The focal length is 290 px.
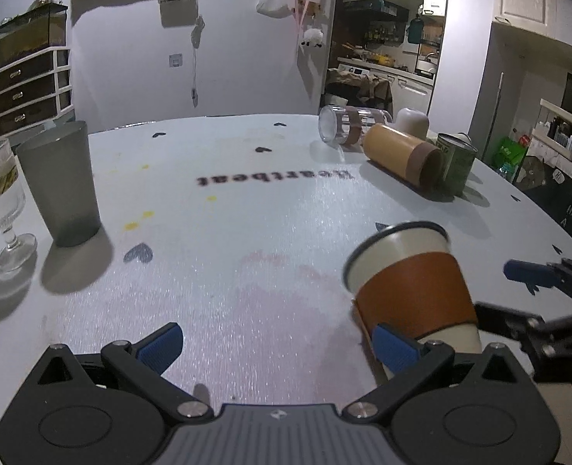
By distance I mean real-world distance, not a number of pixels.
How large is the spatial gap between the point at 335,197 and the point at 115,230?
255 mm

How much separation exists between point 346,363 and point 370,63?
2.987 meters

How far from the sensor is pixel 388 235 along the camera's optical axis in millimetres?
163

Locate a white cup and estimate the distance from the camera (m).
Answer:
(413, 121), 0.434 m

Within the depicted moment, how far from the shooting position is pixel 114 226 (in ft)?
0.868

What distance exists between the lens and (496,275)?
0.263m

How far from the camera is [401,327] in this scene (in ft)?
0.448

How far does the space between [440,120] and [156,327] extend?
2171mm

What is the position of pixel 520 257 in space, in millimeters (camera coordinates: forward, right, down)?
(300, 324, 25)

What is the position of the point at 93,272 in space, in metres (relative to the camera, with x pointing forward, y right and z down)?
(0.210, -0.168, 0.031)

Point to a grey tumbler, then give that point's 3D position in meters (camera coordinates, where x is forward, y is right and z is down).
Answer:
(60,185), at (0.201, -0.203, -0.048)

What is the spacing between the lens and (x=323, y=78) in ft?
3.961

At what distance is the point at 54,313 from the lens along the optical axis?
16.8 centimetres

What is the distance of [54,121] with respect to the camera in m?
0.733

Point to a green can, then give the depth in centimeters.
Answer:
(456,162), 38.6 centimeters

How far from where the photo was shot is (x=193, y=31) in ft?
3.016

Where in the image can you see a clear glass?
(342, 129)

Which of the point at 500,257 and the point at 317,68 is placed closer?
the point at 500,257

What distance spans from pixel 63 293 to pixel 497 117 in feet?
7.369

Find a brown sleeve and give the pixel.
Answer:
[413,285]

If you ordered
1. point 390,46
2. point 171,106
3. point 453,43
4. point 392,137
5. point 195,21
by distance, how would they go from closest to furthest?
point 392,137 < point 195,21 < point 171,106 < point 453,43 < point 390,46

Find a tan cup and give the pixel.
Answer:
[404,158]

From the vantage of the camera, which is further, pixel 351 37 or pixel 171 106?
pixel 351 37
